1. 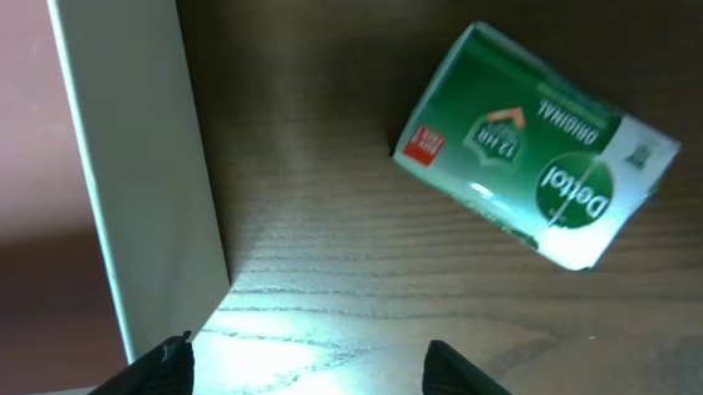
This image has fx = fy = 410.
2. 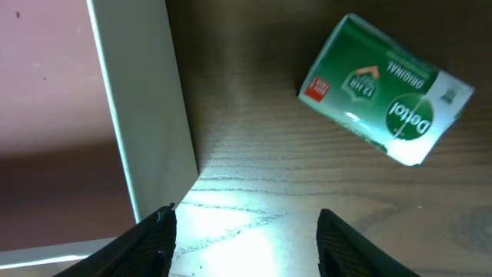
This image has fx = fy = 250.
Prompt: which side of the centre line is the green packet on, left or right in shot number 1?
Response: right

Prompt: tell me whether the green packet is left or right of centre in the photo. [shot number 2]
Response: right

